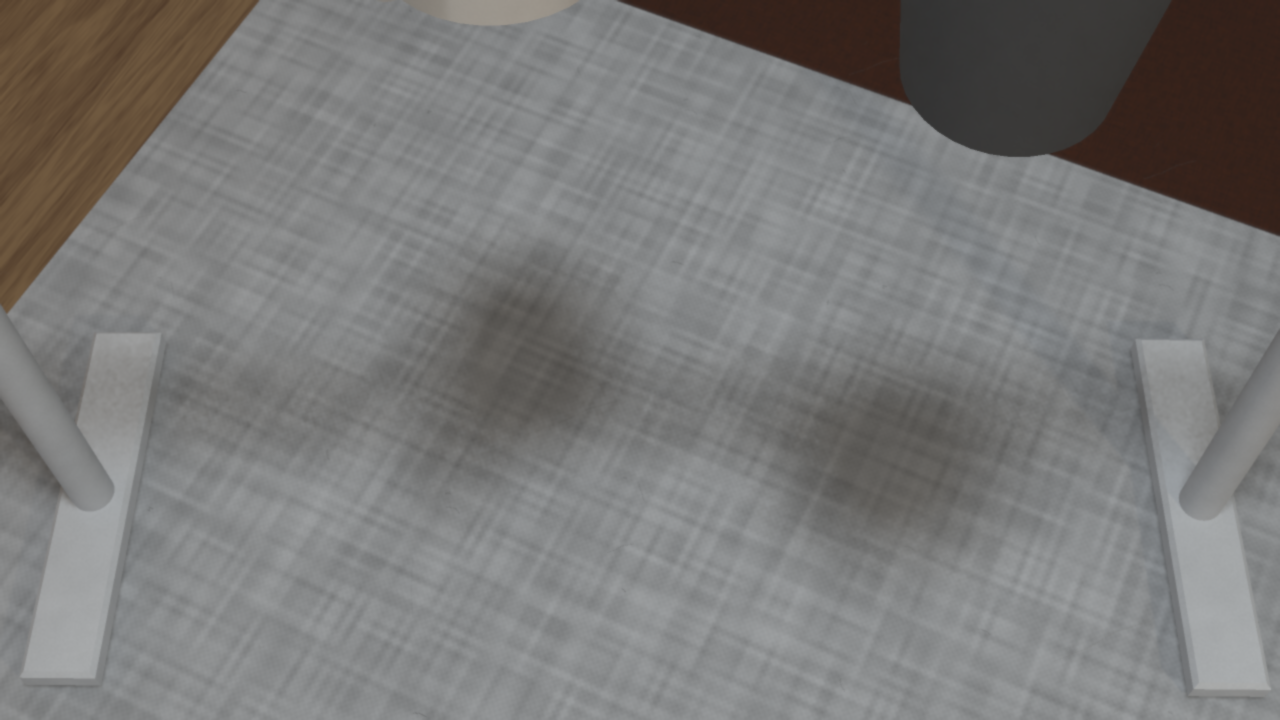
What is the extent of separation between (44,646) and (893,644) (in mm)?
337

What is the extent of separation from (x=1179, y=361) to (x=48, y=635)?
484mm

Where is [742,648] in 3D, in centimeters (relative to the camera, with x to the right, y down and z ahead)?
(4.1, 11.6, 66.0)

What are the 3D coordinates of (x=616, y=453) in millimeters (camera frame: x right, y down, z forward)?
(-10, 40, 706)

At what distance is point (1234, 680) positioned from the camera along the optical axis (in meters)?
0.638

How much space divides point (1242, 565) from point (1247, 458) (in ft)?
0.195

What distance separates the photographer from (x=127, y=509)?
2.241 feet

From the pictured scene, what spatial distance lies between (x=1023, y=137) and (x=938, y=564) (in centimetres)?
30.7

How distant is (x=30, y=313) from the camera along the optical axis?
2.445 feet

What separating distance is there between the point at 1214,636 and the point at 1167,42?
1323 mm

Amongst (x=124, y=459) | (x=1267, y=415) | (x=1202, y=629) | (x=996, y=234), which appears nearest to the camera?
(x=1267, y=415)

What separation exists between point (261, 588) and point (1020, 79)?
41.2cm

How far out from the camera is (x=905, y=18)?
0.402 m

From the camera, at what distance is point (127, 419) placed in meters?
0.703

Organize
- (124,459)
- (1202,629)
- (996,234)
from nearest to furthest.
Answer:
(1202,629)
(124,459)
(996,234)

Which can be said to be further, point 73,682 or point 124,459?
point 124,459

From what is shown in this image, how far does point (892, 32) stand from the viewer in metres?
1.845

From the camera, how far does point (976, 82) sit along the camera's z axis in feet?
1.281

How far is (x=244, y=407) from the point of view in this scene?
28.31 inches

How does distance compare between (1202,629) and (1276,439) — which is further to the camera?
(1276,439)

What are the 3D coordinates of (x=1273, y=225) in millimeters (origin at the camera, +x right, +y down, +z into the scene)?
(656, -139, 1704)

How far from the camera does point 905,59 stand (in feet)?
1.358
